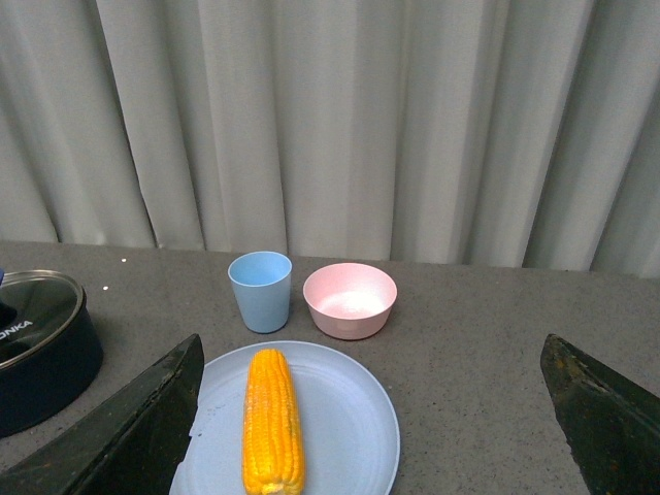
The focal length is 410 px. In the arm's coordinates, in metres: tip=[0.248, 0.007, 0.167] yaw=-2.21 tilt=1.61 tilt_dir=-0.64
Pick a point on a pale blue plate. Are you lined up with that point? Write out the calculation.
Pale blue plate: at (340, 413)
Going straight down, the gripper lands: below the image
Offset right in the image ~ -0.006 m
Offset up in the image ~ 0.207 m
Image right, in the arm's axes = (cos(yaw), sin(yaw)) = (cos(-2.21), sin(-2.21)) = (-0.597, -0.803)
Image up, in the arm's axes = (-sin(yaw), cos(yaw)) = (0.803, -0.597)
Move = offset right * image right + offset up * image up = -0.006 * (-0.597, -0.803) + 0.207 * (0.803, -0.597) = (0.170, -0.119) m
Target = tip + move = (0.248, 0.007) + (0.170, -0.119) = (0.418, -0.112) m
Length of the move = sqrt(0.170**2 + (-0.119)**2) = 0.208 m
Lined up (within 0.02 m)? 0.208 >= 0.02, so no
